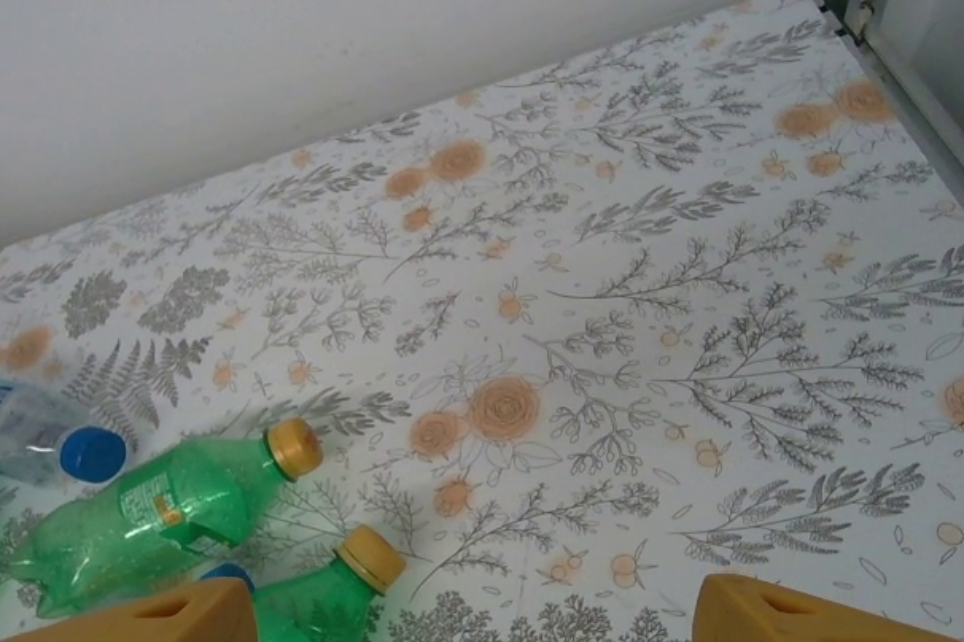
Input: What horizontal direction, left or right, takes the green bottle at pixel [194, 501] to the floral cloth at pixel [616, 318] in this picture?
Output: right
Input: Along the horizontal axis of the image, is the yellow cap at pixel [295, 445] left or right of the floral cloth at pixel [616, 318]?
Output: left
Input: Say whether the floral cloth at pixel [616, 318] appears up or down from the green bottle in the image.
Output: up
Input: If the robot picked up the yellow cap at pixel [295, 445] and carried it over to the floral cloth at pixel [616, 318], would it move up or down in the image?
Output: up
